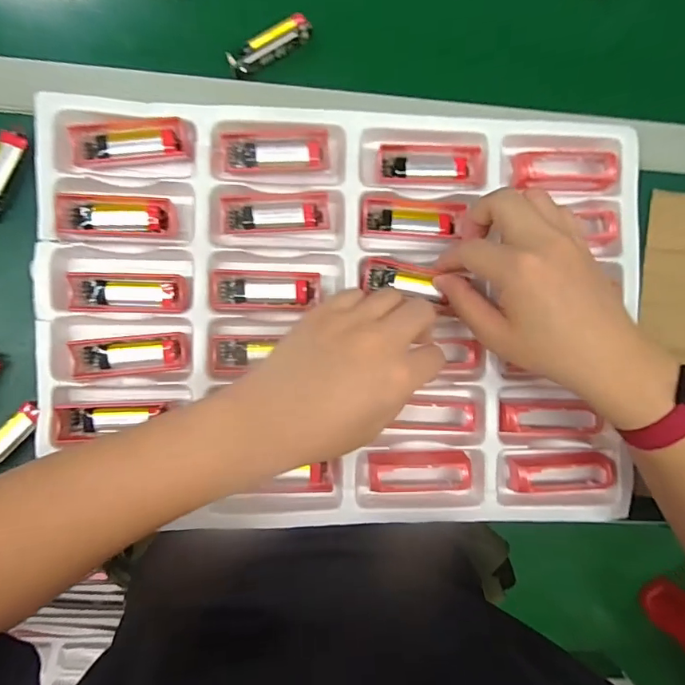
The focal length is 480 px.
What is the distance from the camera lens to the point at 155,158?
13.96 inches

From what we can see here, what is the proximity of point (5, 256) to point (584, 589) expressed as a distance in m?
1.596

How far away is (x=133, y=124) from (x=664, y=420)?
16.09 inches

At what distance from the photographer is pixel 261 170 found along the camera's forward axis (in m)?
0.361

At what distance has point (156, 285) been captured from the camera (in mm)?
351

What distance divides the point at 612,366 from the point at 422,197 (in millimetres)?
181

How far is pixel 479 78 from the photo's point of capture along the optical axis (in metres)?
0.556

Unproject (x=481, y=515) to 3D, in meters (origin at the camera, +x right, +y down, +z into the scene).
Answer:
(0.109, 0.135, 0.375)

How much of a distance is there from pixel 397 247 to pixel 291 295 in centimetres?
9.0

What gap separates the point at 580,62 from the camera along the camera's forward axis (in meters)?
0.508

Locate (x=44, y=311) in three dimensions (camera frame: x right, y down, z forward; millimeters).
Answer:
(-214, -22, 345)

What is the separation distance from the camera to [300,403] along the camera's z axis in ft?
0.945

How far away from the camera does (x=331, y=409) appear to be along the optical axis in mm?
287

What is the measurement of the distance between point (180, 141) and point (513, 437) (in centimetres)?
33.6

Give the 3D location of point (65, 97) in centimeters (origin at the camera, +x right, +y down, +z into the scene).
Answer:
(-20.0, -17.7, 34.6)

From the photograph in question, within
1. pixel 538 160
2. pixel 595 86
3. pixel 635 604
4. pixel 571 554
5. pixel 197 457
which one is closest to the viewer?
pixel 197 457

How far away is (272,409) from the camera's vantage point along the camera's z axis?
0.943 ft

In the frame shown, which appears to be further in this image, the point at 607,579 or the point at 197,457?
the point at 607,579

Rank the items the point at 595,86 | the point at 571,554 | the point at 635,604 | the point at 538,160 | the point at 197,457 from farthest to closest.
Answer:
the point at 571,554, the point at 635,604, the point at 595,86, the point at 538,160, the point at 197,457

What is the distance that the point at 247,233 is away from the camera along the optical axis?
1.189ft

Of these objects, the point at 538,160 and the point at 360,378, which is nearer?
the point at 360,378

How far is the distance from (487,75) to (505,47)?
1.24 inches
